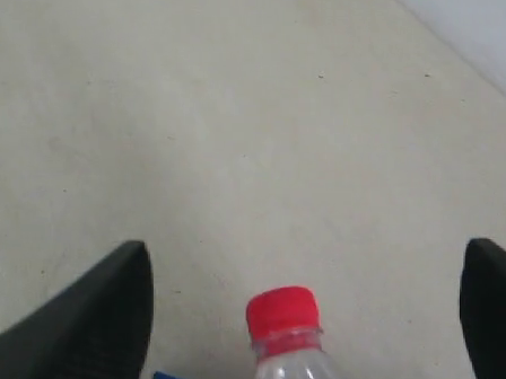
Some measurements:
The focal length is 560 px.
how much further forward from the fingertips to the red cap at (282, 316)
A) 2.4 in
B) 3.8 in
B
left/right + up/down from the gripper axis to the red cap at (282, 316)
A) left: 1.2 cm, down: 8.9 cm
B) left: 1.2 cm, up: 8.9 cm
A
